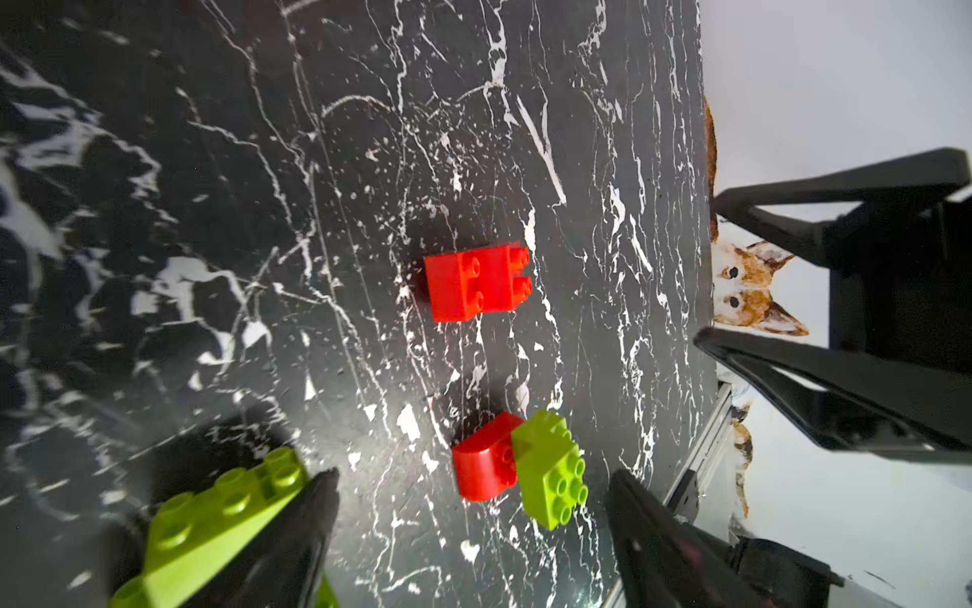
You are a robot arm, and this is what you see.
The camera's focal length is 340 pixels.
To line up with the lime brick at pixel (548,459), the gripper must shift right.
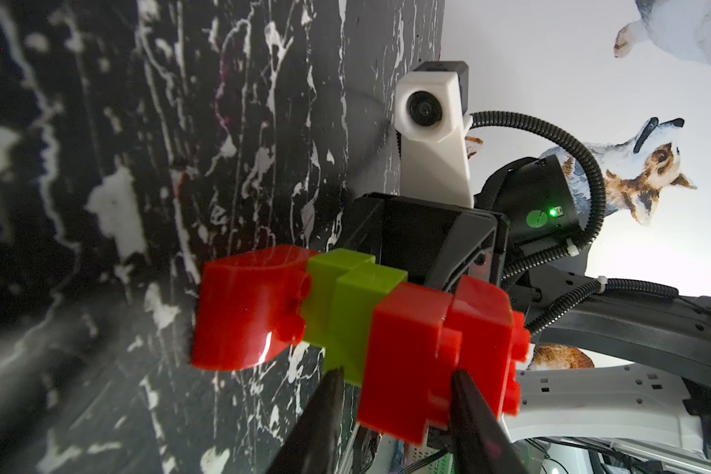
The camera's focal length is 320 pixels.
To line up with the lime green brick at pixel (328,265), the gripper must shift left.
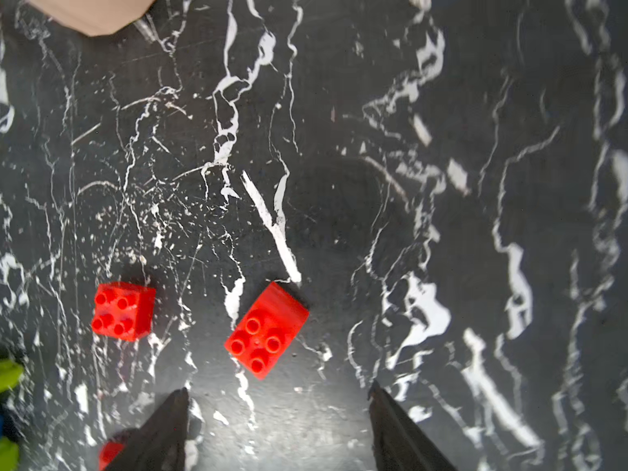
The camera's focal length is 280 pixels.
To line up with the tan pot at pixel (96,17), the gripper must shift left.
